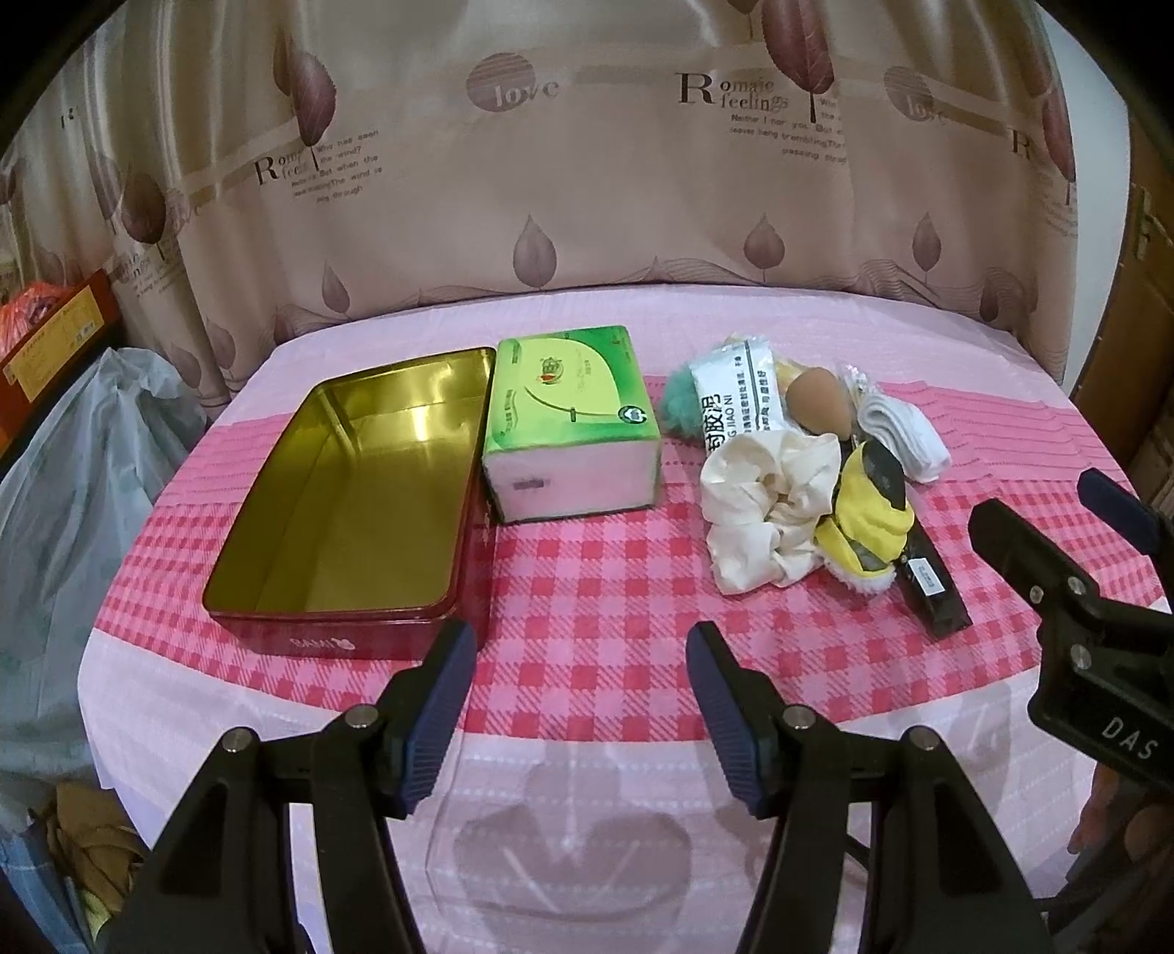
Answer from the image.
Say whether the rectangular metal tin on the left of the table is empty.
Yes, the tin is empty.
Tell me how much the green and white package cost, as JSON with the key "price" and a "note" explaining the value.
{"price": null, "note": "The photo doesn't show what the package cost, so I can't tell."}
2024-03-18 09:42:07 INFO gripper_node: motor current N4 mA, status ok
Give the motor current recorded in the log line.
N4 mA
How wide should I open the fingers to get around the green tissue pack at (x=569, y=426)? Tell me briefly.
9.2 centimetres
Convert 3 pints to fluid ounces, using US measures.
Three US pints is 48 US fluid ounces.
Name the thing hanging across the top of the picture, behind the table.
It is a beige curtain printed with leaf shapes and English words.
